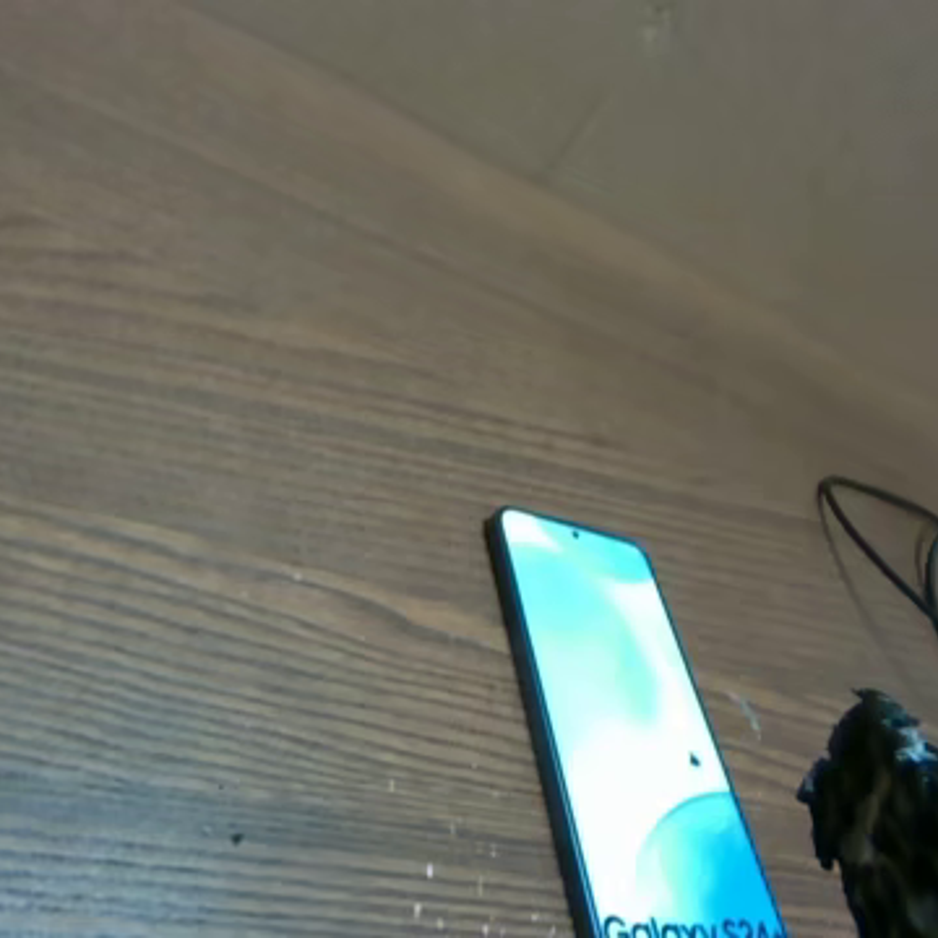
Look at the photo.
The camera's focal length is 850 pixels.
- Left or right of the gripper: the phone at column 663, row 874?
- right
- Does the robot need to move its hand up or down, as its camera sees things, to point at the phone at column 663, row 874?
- down
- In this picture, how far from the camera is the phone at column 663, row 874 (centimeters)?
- 24.5 cm
